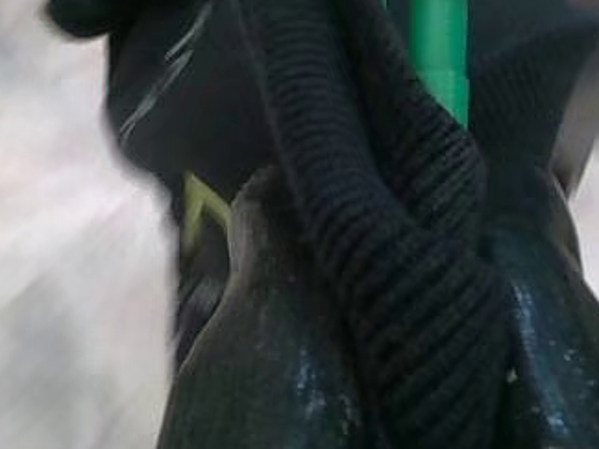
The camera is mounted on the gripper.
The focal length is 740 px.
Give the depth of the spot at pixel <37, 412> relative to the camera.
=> It's about 31.3 inches away.
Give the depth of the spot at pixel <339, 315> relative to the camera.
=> It's about 2.4 inches away.
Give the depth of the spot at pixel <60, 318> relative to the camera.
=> It's about 32.5 inches away.
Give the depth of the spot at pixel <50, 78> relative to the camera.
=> It's about 35.7 inches away.
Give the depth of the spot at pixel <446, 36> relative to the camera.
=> It's about 3.1 inches away.
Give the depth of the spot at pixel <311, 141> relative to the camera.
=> It's about 2.7 inches away.
